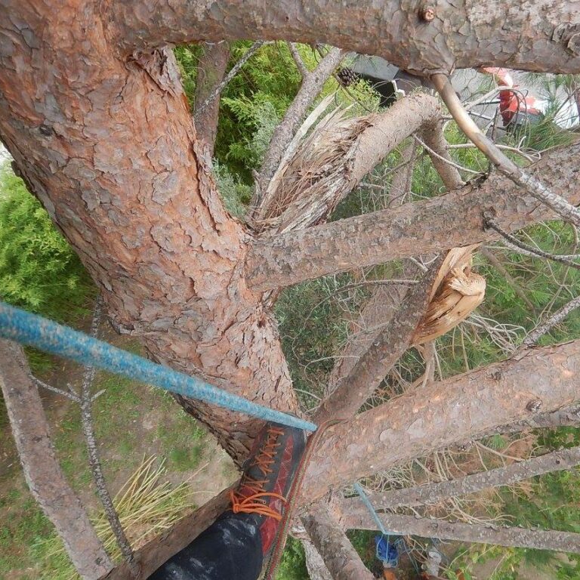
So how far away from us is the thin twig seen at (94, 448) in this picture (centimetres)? Close to 133.5 centimetres.
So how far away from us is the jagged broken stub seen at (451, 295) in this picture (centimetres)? Close to 125.6 centimetres.
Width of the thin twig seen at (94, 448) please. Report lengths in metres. 0.017 metres or so.
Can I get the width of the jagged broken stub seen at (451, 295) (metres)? That'd be about 0.115 metres.
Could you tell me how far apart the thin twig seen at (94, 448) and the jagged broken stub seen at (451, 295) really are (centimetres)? 95.9 centimetres
